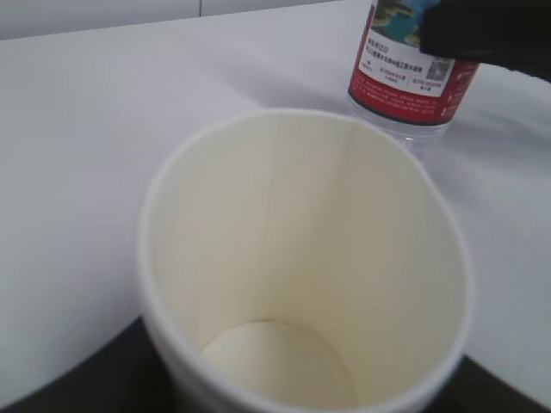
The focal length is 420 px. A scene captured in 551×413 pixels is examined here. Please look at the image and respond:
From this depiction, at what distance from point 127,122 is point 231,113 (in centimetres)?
6.7

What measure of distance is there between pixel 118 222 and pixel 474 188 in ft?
0.666

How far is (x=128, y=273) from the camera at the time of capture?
0.531 feet

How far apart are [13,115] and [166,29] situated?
197mm

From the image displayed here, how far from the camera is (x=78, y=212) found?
7.22 inches

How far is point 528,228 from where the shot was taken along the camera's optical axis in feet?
0.767

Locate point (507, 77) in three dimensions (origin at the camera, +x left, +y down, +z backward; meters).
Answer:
(-0.252, -0.125, -0.464)

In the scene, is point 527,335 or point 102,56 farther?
point 102,56

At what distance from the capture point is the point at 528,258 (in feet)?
0.695

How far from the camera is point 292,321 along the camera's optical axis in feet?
0.502

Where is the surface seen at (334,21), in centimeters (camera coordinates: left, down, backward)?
(-7.3, -21.2, -52.9)

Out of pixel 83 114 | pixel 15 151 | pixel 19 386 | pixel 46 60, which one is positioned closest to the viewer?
pixel 19 386

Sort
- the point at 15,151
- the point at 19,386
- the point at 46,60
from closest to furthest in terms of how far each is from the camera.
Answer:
the point at 19,386 → the point at 15,151 → the point at 46,60

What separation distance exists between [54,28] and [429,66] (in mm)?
303

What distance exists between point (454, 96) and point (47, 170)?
0.693 feet

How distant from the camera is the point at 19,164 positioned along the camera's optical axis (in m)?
0.203

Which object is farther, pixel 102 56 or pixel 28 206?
pixel 102 56

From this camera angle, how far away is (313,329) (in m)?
0.150

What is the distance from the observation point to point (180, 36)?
386mm

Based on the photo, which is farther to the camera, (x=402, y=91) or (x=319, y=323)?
(x=402, y=91)

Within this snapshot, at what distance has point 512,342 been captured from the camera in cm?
16.7

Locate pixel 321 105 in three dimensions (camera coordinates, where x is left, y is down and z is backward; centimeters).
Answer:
(-3.4, -6.6, -31.8)

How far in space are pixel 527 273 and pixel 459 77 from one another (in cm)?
10.4
